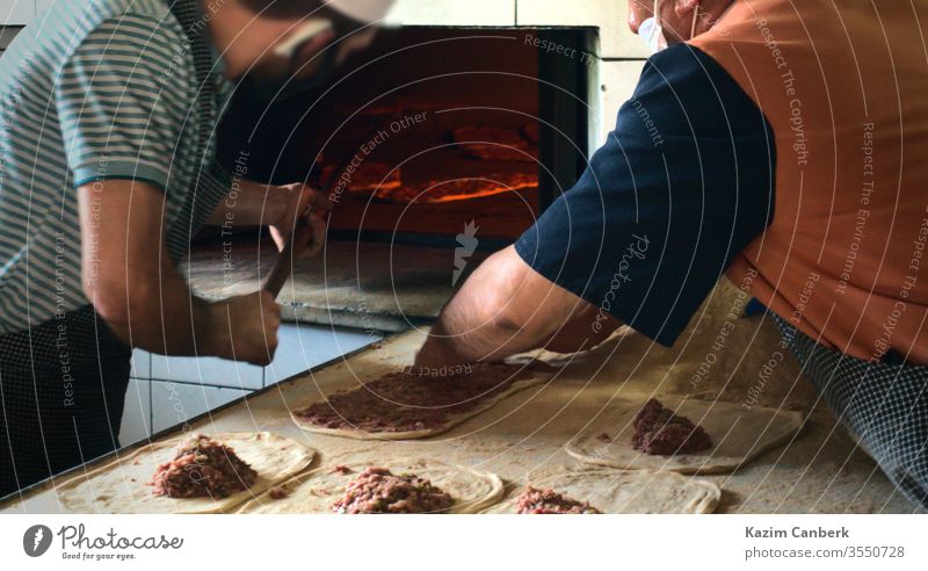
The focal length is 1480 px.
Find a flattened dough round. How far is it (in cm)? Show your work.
Location: (335, 484)
Opposite edges: (240, 507), (500, 479)
Span in pixels = sqrt((500 - 240)^2 + (507 - 479)^2) = 262 px
Physical span: about 32.0 cm
Distance from the camera = focal length * physical span / span in pixels = 1480 * 32.0 / 262 = 180.8 cm
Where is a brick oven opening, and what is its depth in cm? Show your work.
Location: (430, 135)
Opposite edges: (222, 159), (587, 114)
Span in pixels = sqrt((587 - 222)^2 + (159 - 114)^2) = 368 px
Physical span: about 66.2 cm
Distance from the camera = focal length * physical span / span in pixels = 1480 * 66.2 / 368 = 266.2 cm
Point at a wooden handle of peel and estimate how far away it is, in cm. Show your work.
Location: (288, 259)
Opposite edges: (269, 293), (307, 224)
Span in pixels = sqrt((307 - 269)^2 + (293 - 224)^2) = 79 px
Physical span: about 11.8 cm
Distance from the camera = focal length * physical span / span in pixels = 1480 * 11.8 / 79 = 221.1 cm
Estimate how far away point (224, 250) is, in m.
2.393
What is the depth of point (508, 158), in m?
2.720
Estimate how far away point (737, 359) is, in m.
2.216
